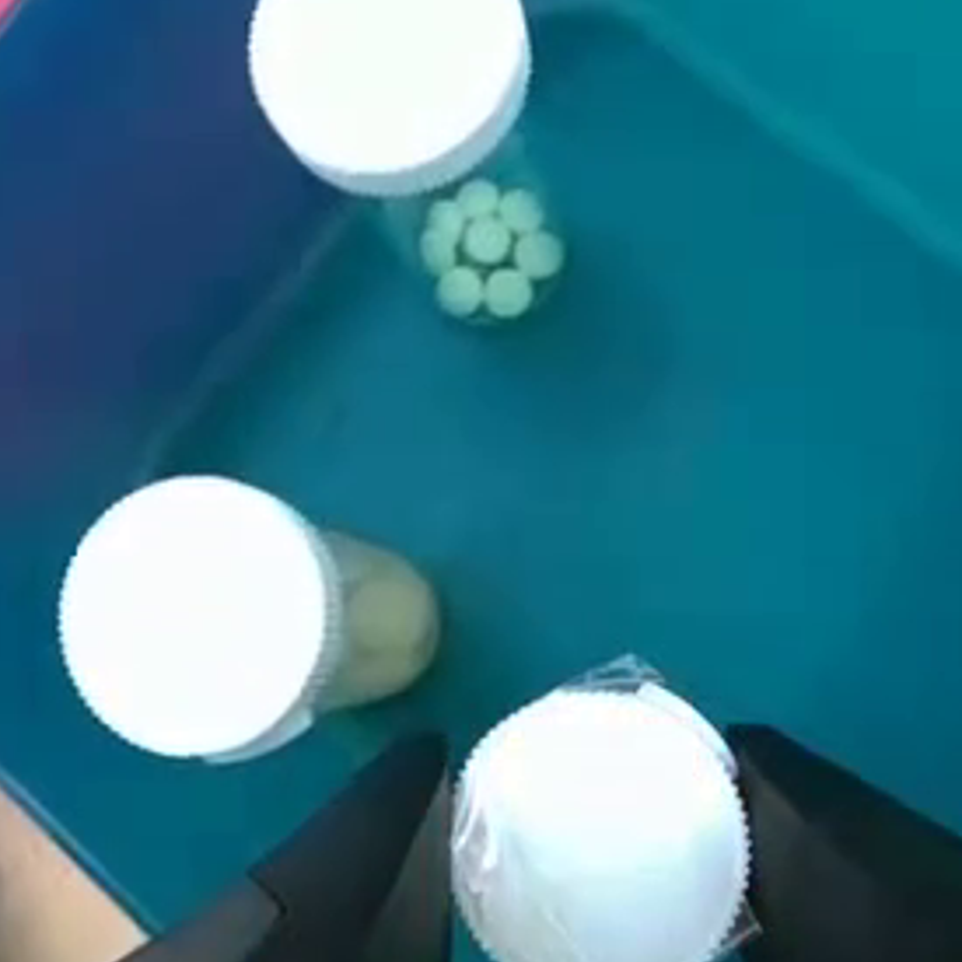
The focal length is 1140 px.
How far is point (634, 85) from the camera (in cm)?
16.6
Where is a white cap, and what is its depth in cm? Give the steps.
Pixel: (554, 939)
Opposite edges: (459, 910), (735, 782)
Size in pixels = sqrt((735 - 459)^2 + (910 - 782)^2) = 304 px
Physical size ≈ 2.5 cm
Depth = focal length * physical size / size in pixels = 1140 * 2.5 / 304 = 9.4 cm
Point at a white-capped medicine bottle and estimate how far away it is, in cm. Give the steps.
Pixel: (599, 841)
Opposite edges: (459, 910), (735, 782)
Size in pixels = sqrt((735 - 459)^2 + (910 - 782)^2) = 304 px
Physical size ≈ 2.5 cm
Depth = focal length * physical size / size in pixels = 1140 * 2.5 / 304 = 9.4 cm
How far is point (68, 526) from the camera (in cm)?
16.7
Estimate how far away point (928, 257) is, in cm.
15.8
